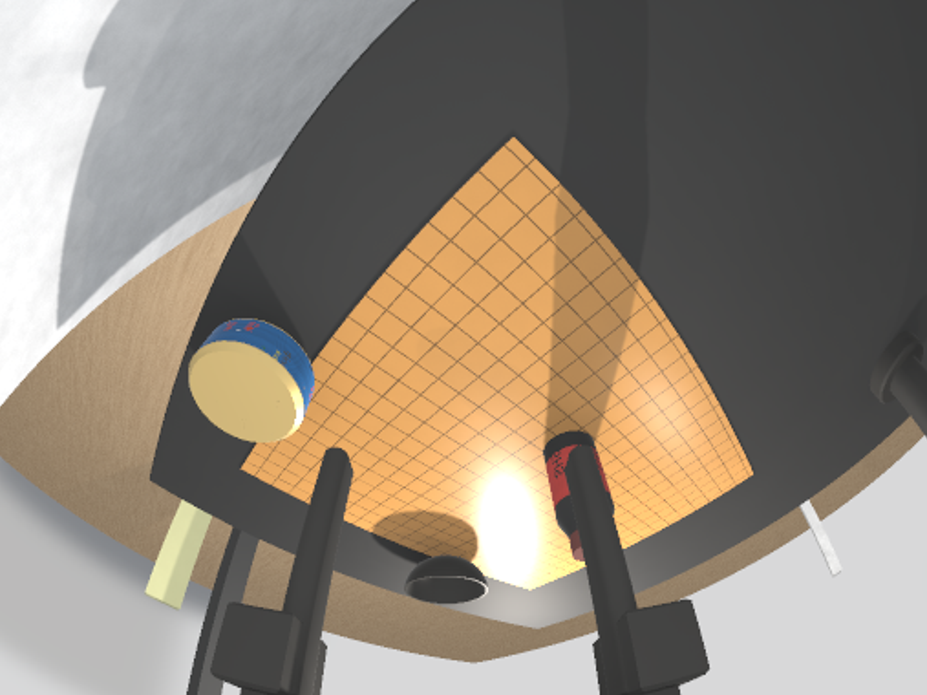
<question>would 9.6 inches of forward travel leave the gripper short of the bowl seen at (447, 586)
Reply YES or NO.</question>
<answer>NO</answer>
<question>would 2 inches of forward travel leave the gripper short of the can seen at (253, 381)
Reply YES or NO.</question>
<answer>YES</answer>
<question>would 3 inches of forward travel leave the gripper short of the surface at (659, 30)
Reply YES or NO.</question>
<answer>YES</answer>
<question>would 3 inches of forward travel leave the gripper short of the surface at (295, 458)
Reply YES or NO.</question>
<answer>YES</answer>
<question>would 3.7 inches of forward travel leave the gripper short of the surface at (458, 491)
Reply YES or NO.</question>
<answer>YES</answer>
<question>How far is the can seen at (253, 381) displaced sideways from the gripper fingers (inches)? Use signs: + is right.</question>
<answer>-4.8</answer>
